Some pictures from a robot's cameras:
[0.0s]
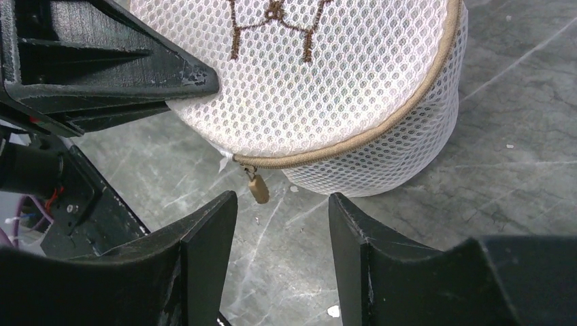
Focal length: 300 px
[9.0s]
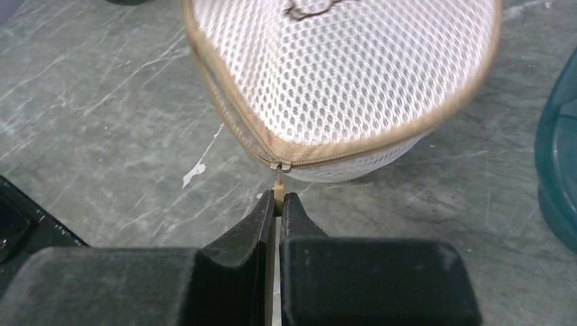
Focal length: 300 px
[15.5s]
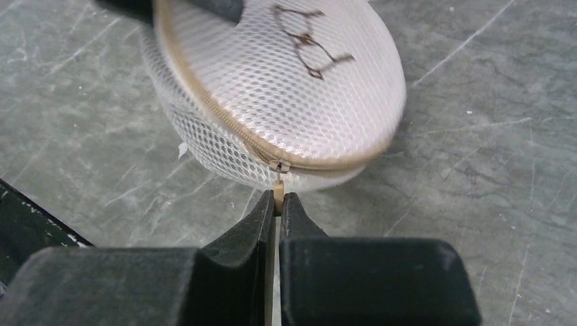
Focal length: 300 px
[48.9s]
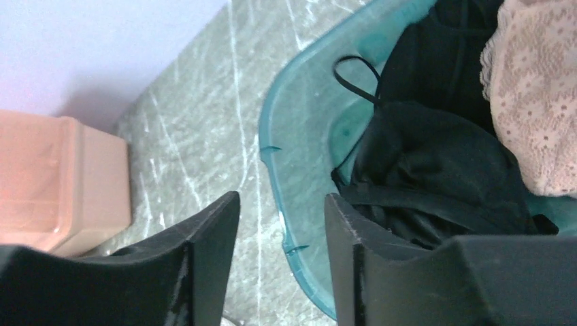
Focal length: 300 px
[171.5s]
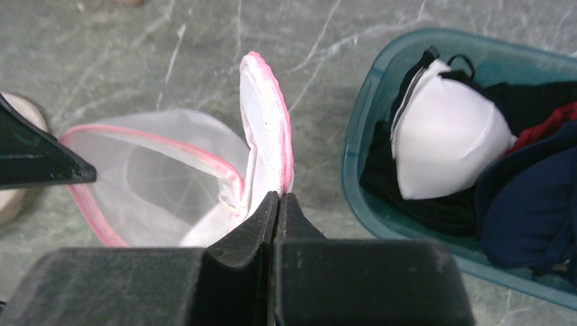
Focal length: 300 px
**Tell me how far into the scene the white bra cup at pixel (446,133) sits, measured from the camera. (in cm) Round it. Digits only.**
29

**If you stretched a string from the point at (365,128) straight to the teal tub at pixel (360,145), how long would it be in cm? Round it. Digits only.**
2

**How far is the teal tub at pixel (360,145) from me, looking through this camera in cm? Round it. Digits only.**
31

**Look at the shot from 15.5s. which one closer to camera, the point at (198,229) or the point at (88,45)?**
point at (198,229)

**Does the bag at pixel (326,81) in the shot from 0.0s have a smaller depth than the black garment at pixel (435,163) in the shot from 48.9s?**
yes

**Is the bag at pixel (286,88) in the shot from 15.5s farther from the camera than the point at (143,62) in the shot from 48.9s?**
no

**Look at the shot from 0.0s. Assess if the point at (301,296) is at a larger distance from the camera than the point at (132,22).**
yes

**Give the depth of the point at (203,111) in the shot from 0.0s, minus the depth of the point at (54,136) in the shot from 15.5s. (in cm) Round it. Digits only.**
-15

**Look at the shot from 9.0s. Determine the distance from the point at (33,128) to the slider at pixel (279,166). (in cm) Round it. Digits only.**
45

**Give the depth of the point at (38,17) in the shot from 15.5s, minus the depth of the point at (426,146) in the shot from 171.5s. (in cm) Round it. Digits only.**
6

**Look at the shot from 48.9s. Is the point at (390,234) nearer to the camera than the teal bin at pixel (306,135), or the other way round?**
point at (390,234)

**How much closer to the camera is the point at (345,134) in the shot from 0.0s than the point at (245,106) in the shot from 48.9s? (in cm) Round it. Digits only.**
30

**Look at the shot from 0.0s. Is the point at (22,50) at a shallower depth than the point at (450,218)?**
yes

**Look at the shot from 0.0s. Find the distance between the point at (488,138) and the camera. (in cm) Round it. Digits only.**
22

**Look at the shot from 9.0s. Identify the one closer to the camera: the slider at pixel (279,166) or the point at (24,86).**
slider at pixel (279,166)

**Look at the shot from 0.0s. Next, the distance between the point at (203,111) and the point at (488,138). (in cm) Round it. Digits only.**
20

